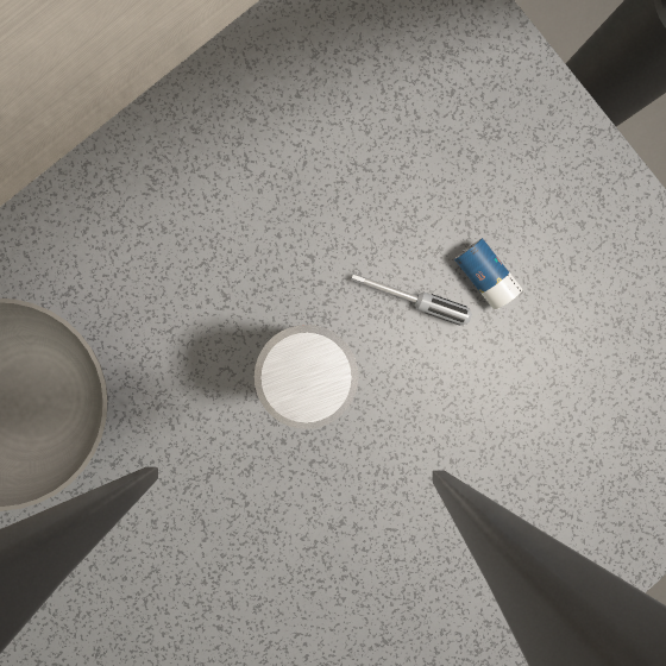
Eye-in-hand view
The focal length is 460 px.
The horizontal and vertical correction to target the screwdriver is 8.3 cm to the right and 6.0 cm up.
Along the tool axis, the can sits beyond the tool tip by 9.2 cm.
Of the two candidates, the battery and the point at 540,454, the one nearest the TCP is the battery.
